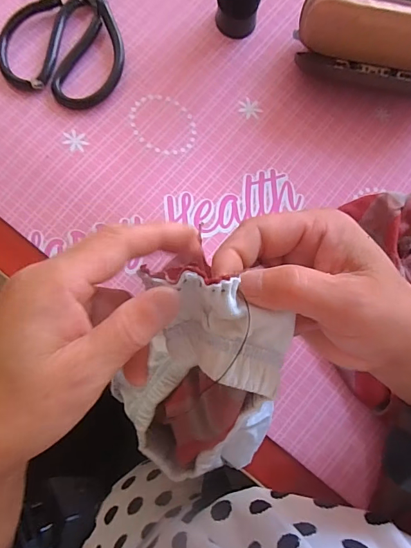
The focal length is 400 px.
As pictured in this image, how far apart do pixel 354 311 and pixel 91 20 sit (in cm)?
37.2

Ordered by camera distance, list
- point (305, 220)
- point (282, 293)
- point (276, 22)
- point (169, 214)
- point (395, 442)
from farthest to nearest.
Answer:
point (276, 22)
point (169, 214)
point (395, 442)
point (305, 220)
point (282, 293)

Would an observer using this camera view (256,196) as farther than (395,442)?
Yes

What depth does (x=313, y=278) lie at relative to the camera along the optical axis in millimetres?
173

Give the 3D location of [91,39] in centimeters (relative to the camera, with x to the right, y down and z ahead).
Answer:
(-10.6, -21.7, 38.5)

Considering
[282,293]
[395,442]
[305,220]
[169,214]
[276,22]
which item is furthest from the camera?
[276,22]

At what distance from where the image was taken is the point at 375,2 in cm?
34.4

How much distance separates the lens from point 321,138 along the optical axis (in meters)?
0.38

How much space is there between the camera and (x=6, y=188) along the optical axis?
35.8cm

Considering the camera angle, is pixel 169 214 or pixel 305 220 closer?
pixel 305 220

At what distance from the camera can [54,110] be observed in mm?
370

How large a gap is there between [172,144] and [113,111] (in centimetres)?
6.2

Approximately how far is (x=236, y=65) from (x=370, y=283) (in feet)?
0.96

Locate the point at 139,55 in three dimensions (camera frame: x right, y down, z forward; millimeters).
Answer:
(-62, -205, 387)

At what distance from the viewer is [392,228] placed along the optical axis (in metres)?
0.31

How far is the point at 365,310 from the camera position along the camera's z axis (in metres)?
0.17

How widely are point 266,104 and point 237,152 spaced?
0.184ft

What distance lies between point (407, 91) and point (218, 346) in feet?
1.13

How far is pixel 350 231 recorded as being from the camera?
0.630 ft

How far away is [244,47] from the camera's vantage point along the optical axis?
38.9 centimetres

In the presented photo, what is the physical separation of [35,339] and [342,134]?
33.5 centimetres

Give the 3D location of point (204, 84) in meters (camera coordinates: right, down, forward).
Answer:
(-0.001, -0.178, 0.384)
